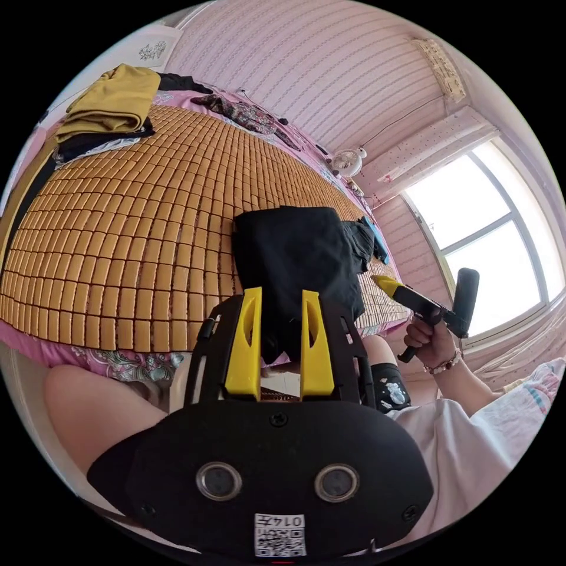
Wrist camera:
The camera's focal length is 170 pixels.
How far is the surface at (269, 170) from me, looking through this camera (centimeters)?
The surface at (269, 170) sits about 45.0 centimetres away.
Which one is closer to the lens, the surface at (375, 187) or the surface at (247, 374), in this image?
That's the surface at (247, 374).
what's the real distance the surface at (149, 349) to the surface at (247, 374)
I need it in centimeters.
Somewhere around 15.4 centimetres.
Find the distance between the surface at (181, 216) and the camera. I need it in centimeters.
It's roughly 21.5 centimetres from the lens.
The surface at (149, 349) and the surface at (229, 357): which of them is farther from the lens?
The surface at (149, 349).
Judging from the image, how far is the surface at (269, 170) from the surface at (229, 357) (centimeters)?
56.1 centimetres or so.
